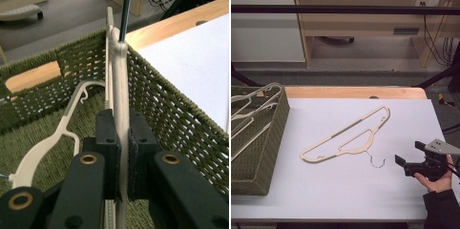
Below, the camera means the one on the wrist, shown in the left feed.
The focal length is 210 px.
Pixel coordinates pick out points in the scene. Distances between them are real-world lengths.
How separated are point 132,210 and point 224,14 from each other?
24.59 inches

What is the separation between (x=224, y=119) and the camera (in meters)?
0.368

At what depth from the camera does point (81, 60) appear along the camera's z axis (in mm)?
325

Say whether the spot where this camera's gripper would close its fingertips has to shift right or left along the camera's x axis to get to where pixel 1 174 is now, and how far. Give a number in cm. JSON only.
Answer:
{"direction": "left", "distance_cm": 16.3}

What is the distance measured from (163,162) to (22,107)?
29.8cm

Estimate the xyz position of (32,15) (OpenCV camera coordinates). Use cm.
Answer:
(-71.4, -86.4, 174.7)

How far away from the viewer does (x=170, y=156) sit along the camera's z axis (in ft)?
0.248

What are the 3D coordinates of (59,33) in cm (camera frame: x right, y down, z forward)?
(-43.3, -63.5, 159.5)

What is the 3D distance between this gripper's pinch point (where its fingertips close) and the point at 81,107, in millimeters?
257

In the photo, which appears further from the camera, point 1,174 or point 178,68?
point 178,68

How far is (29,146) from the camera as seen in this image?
0.312 metres

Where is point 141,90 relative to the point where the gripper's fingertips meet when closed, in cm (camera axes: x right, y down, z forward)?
(3.8, -4.2, 18.7)

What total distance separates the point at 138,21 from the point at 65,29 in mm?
605

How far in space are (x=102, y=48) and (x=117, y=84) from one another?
264mm

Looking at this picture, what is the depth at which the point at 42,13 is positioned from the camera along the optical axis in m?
1.718

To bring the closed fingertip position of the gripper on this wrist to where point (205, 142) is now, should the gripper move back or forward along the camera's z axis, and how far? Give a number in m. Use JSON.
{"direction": "forward", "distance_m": 0.120}

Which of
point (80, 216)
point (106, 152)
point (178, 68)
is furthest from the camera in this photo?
point (178, 68)

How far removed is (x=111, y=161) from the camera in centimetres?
8.1

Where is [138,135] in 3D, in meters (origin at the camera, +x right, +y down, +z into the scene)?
(0.010, 0.008, 0.086)

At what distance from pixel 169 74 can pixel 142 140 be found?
376mm

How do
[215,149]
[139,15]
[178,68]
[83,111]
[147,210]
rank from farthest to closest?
[139,15] → [178,68] → [83,111] → [147,210] → [215,149]

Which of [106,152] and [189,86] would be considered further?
[189,86]

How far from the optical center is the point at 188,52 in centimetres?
48.3

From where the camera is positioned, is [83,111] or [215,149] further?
[83,111]

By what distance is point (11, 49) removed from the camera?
1.462m

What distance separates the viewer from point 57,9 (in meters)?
1.824

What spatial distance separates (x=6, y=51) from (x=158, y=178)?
1667mm
